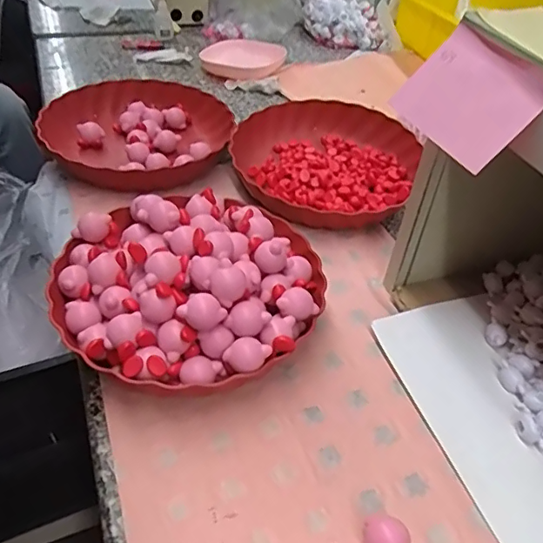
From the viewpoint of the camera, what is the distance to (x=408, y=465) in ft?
1.40

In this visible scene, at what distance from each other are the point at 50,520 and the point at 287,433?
847 millimetres

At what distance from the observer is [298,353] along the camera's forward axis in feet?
1.63

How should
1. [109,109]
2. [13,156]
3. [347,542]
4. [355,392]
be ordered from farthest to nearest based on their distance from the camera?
1. [13,156]
2. [109,109]
3. [355,392]
4. [347,542]

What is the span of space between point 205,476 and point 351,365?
0.17 metres

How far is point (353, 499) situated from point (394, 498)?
0.03 m

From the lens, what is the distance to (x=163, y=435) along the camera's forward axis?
428 mm

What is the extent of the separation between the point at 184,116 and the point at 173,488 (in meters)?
0.53

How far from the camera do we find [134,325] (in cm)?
42.9

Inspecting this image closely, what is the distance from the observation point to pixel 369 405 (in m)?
0.46

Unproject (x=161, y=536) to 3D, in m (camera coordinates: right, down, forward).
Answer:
(-0.076, 0.182, 0.371)

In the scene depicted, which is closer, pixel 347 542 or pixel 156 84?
pixel 347 542

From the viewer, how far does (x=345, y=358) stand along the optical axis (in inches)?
19.73

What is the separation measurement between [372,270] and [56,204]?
0.37m

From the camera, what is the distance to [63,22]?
1.06 meters

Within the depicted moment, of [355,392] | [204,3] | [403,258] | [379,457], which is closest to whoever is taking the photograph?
[379,457]

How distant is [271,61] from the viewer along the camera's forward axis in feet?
3.08

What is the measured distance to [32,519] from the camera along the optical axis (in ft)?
3.41

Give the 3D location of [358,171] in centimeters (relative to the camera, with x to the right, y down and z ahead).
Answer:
(11.3, -12.8, 69.3)

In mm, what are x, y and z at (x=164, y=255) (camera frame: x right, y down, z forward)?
(-90, -13, 450)

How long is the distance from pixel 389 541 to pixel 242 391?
6.52 inches

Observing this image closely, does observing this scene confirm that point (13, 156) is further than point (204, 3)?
Yes

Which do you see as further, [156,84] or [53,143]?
[156,84]
